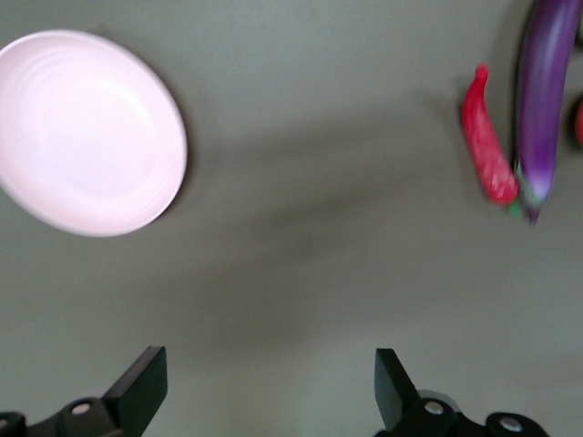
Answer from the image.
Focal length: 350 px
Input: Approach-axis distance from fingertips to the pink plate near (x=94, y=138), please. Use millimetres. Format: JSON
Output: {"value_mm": 212}
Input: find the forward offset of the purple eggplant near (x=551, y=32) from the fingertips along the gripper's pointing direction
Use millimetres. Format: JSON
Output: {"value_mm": 171}
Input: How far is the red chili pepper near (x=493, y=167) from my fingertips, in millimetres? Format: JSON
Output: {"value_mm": 330}
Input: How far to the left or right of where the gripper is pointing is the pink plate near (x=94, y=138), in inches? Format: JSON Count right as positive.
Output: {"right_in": -7.8}
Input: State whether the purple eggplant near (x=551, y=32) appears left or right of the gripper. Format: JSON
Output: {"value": "right"}
